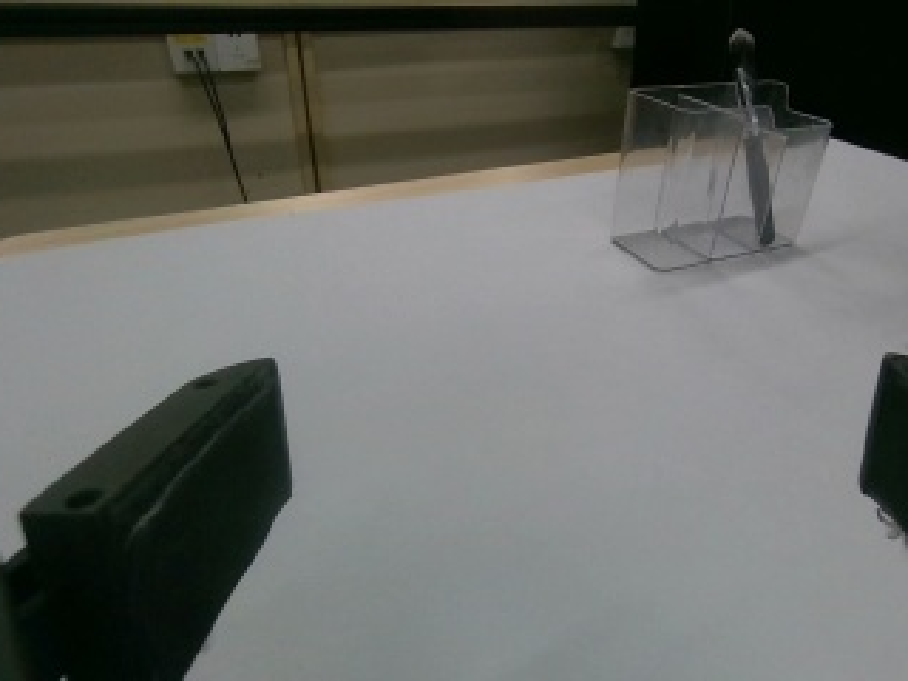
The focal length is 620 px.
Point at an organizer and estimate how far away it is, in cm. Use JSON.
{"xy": [702, 148], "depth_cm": 35.2}
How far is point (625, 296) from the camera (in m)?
0.363
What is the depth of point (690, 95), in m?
0.402
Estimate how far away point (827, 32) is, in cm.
99.0
